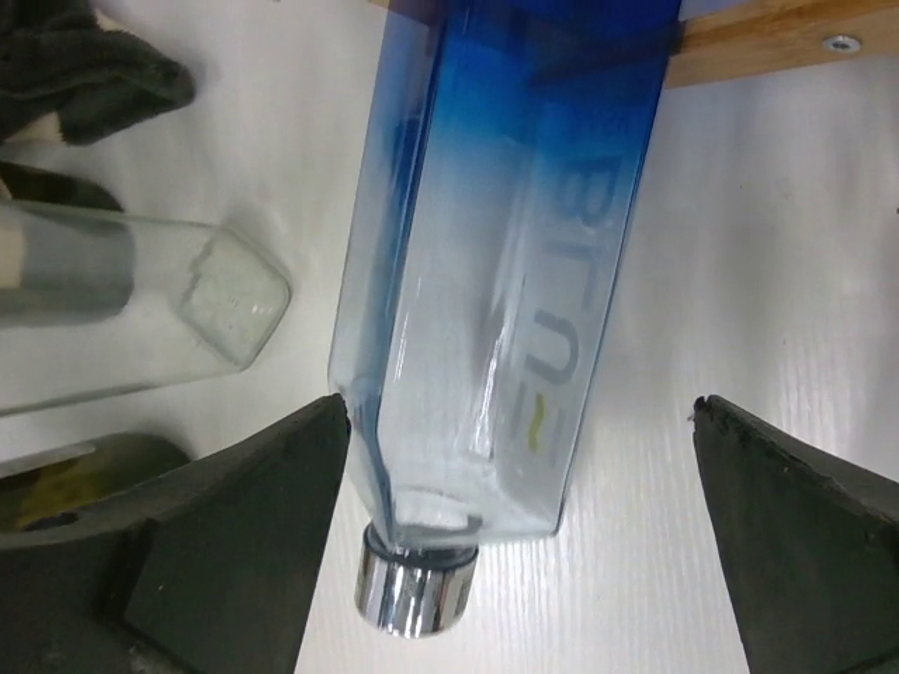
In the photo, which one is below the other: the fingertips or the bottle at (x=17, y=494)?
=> the bottle at (x=17, y=494)
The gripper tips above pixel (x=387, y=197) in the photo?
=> no
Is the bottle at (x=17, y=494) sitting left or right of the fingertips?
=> left
